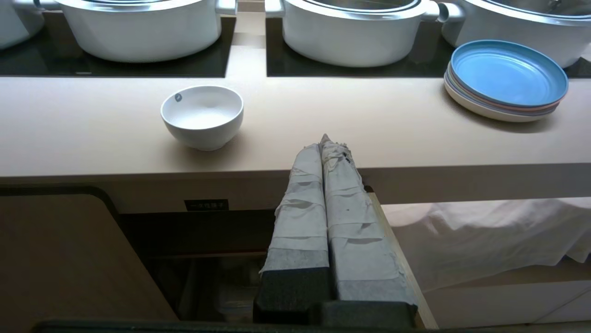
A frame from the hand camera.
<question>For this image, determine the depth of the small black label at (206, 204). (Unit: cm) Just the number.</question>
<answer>40.9</answer>
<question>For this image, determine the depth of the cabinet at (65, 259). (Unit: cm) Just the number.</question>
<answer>46.8</answer>
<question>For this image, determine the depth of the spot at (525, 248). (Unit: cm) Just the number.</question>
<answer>71.3</answer>
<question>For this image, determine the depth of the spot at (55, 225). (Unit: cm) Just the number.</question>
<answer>40.6</answer>
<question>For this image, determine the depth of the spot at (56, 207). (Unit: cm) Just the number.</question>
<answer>38.1</answer>
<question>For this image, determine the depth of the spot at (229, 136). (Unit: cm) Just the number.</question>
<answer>39.2</answer>
